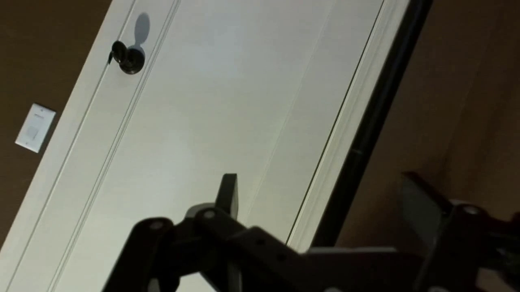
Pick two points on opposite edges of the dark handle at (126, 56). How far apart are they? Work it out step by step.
Physical size ≈ 5.8 cm
Edges: (121, 69), (131, 48)
Apparent size = √((131 − 121)² + (69 − 48)²) = 23 px
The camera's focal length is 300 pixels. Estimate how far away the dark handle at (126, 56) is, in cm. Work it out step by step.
Depth = focal length × physical size ÷ apparent size = 300 × 5.8 ÷ 23 = 75.7 cm
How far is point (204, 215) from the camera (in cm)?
11.6
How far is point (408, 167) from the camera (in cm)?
65.4
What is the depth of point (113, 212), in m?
0.730
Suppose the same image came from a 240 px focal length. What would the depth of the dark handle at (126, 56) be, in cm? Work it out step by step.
Depth = focal length × physical size ÷ apparent size = 240 × 5.8 ÷ 23 = 60.5 cm
